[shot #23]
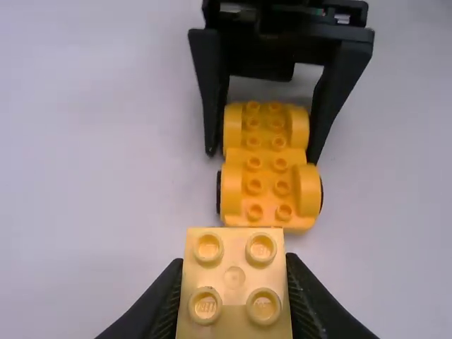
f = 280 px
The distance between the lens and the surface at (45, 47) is 0.260 meters.
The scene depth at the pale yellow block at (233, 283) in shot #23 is 0.082 meters.
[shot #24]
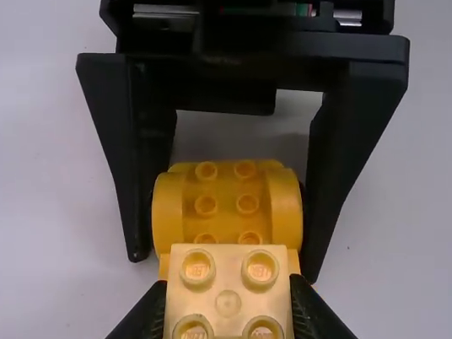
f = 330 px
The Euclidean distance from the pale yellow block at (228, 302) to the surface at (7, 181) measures 0.142 meters.
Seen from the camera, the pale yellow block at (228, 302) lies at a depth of 0.083 meters.
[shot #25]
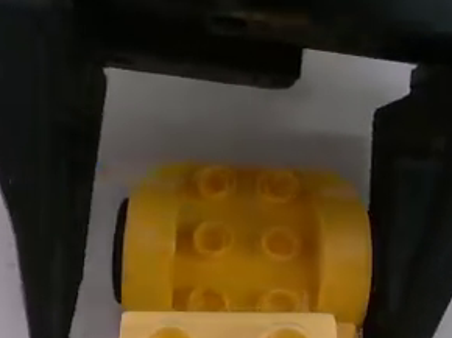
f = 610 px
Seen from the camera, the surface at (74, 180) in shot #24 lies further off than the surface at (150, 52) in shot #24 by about 0.050 meters.
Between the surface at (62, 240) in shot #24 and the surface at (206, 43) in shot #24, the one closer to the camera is the surface at (206, 43) in shot #24.
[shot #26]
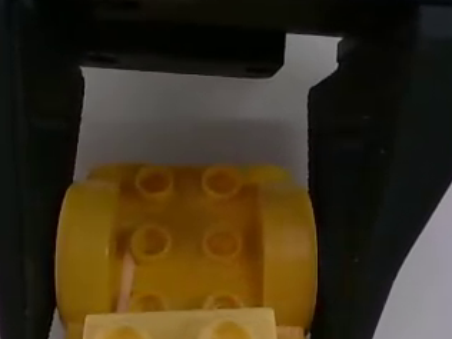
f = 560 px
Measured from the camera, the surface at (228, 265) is 0.118 meters away.
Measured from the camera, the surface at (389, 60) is 0.100 meters away.
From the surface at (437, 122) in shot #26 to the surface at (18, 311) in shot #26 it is 0.087 meters.
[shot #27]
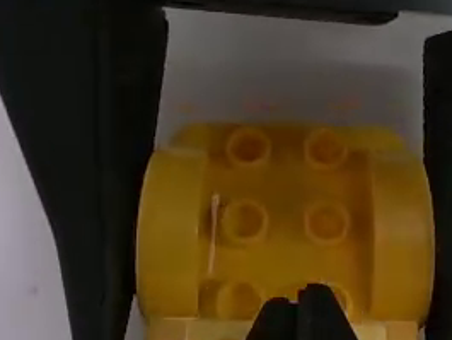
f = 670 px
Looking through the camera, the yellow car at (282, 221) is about 0.123 meters away.
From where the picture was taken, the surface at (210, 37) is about 0.180 meters away.
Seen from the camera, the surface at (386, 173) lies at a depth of 0.123 meters.
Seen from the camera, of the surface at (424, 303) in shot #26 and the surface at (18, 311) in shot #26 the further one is the surface at (424, 303) in shot #26.
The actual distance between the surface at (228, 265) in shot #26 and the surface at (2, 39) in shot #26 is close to 0.063 meters.
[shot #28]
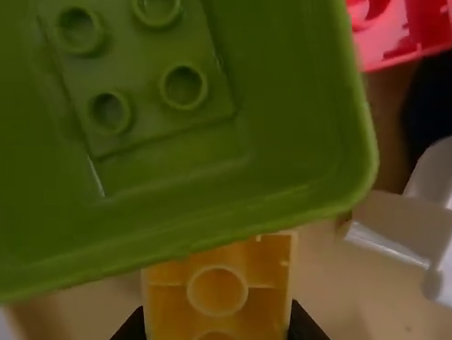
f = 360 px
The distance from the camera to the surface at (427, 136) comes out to 0.091 meters.
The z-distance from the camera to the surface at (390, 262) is 0.104 meters.
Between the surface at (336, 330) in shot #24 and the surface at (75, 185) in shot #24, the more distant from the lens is the surface at (75, 185) in shot #24.
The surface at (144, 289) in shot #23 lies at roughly 0.150 meters from the camera.
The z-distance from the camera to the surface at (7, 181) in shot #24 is 0.166 meters.
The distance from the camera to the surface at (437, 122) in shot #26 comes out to 0.096 meters.
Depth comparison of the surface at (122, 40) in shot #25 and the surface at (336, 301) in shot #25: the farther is the surface at (122, 40) in shot #25.
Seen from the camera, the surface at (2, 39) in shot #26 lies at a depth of 0.087 meters.
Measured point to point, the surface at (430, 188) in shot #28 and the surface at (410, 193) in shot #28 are 0.006 meters apart.
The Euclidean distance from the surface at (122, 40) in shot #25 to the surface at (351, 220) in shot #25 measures 0.068 meters.
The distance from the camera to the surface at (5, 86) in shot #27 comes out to 0.101 meters.
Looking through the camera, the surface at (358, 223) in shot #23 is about 0.174 meters away.
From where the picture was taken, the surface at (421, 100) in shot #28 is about 0.092 meters away.
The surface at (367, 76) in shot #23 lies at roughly 0.249 meters from the camera.
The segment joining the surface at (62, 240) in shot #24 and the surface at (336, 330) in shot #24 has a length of 0.128 meters.
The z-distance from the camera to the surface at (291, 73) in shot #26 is 0.185 meters.
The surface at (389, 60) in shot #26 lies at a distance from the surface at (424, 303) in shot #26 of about 0.074 meters.
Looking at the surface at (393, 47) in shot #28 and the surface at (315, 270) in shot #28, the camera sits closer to the surface at (393, 47) in shot #28.
